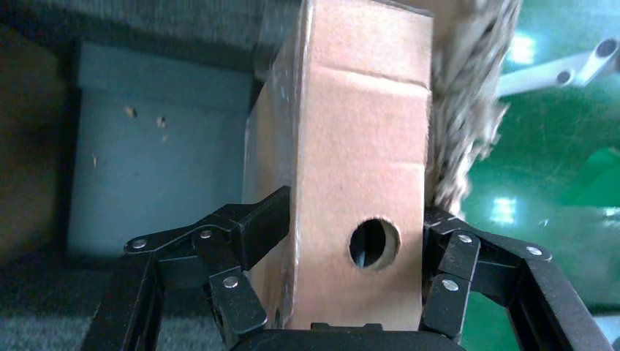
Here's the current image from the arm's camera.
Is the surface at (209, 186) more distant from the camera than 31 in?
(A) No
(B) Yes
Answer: (A) No
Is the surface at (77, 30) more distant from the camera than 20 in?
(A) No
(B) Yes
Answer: (A) No
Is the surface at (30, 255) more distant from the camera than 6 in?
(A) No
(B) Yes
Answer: (B) Yes
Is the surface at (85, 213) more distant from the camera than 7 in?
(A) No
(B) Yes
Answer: (B) Yes
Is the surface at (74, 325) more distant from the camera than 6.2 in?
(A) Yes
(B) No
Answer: (A) Yes
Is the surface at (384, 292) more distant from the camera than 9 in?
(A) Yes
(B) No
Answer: (B) No
